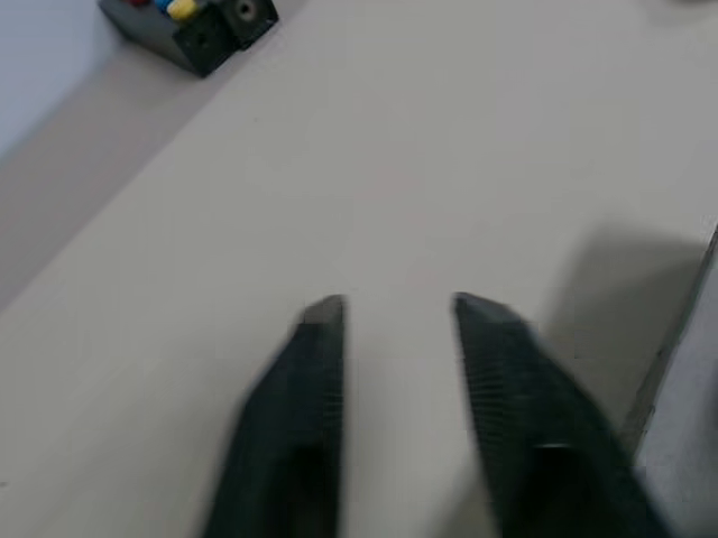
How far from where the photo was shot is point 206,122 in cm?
31.4

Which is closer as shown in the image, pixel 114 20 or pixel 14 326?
pixel 14 326

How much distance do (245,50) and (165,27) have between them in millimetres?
60

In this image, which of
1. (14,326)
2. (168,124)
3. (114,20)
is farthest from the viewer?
(114,20)

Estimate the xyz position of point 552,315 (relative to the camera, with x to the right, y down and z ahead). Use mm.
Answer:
(69, 16, 158)

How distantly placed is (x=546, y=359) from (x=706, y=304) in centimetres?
7.5

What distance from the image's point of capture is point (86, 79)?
0.44m

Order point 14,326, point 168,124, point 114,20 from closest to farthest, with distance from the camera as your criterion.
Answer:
1. point 14,326
2. point 168,124
3. point 114,20

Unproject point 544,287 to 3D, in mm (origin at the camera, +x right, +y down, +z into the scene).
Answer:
(70, 6, 165)

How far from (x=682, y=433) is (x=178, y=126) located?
1.114 feet

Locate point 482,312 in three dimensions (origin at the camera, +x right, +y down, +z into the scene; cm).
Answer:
(2.5, 0.8, 9.1)

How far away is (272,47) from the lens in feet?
1.11

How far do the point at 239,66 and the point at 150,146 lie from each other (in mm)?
92

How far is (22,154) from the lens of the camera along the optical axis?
402 millimetres

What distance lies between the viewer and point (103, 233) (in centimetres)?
28.9

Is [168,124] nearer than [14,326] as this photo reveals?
No

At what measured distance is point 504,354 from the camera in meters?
0.07

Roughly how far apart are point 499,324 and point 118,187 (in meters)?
0.31

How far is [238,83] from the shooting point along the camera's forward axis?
32.7 centimetres

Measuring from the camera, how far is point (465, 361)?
0.10m

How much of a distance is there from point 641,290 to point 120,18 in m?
0.47

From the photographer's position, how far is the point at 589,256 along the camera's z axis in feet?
0.55
